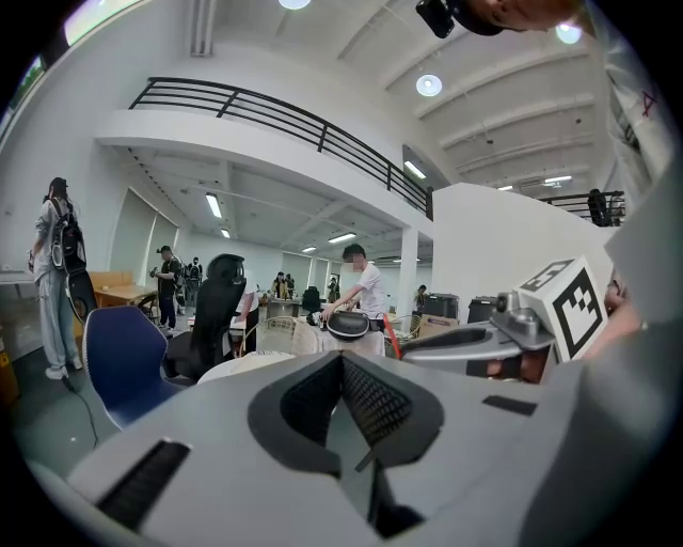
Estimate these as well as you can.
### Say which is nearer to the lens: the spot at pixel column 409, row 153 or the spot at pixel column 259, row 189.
the spot at pixel column 259, row 189

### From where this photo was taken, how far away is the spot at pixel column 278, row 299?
4.05 metres

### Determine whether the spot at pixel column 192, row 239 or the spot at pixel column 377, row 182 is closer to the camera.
the spot at pixel column 377, row 182

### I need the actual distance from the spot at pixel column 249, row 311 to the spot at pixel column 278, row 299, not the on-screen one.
2.22 metres

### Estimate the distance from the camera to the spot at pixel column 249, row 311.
1.89 metres

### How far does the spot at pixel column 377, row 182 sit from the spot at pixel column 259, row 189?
2.24 metres

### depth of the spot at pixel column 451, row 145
4.18 metres

